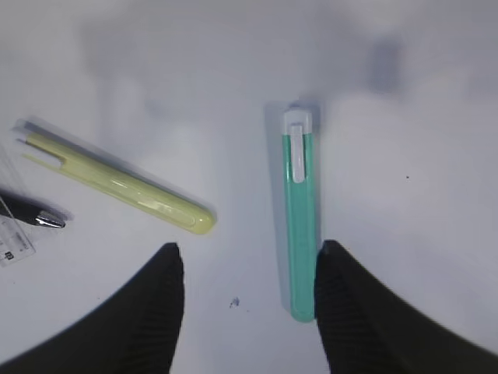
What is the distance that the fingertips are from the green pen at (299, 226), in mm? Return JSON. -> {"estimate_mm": 89}
